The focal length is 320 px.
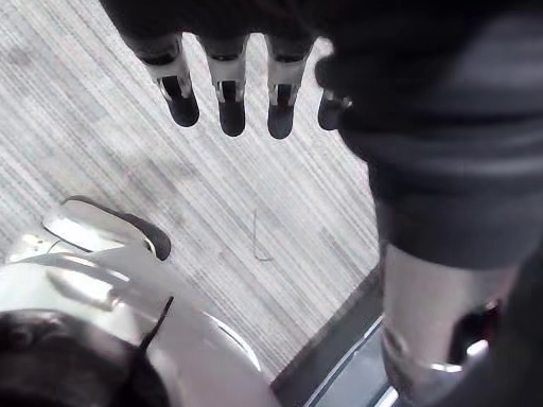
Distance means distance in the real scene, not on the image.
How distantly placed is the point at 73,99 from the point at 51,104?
0.035 meters

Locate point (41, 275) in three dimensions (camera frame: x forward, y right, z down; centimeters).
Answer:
(15.5, -11.2, 3.5)

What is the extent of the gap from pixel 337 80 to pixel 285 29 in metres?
0.031

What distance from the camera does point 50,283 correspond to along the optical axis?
0.486 ft

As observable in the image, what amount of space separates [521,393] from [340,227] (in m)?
0.411

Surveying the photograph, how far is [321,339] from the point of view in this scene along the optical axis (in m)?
0.642

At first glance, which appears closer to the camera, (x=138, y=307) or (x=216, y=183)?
(x=138, y=307)

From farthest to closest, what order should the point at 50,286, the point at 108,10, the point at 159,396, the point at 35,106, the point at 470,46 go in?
the point at 35,106 > the point at 50,286 > the point at 159,396 > the point at 108,10 > the point at 470,46

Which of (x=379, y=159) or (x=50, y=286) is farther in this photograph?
(x=50, y=286)

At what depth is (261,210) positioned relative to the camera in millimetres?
630

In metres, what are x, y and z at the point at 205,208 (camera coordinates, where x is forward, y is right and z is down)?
(0.599, -0.124, 0.009)

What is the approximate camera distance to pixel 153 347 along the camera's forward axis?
0.410ft

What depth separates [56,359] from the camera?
0.354 feet

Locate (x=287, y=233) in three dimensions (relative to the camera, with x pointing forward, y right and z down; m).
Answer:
(0.645, 0.033, 0.061)

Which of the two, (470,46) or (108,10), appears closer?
(470,46)

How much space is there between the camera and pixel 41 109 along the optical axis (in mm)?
527

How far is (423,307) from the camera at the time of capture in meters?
0.080

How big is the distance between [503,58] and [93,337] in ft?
0.465

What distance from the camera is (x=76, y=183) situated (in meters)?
0.536

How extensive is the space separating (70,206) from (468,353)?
23.03 inches

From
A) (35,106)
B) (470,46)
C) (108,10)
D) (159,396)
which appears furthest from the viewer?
(35,106)

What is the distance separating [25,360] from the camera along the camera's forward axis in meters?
0.106

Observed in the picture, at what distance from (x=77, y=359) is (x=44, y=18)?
641 mm
